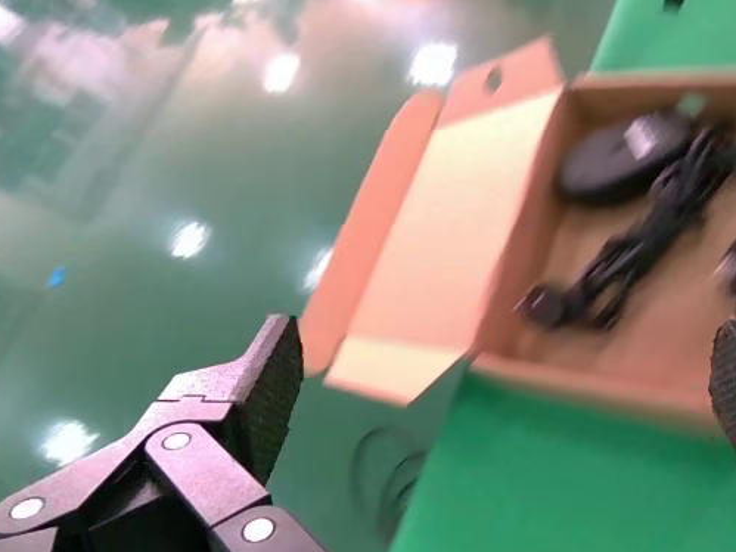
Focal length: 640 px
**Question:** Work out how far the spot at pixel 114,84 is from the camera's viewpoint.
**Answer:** Approximately 2.83 meters

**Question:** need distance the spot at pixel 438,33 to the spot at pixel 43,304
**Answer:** Approximately 1.61 meters

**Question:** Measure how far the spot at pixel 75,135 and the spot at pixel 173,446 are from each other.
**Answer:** Approximately 2.99 meters

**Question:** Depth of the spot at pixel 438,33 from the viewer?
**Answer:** Approximately 1.80 meters

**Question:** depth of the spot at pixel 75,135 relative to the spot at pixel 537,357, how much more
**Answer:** Approximately 2.36 meters

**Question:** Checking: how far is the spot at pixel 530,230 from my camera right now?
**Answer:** Approximately 0.47 meters

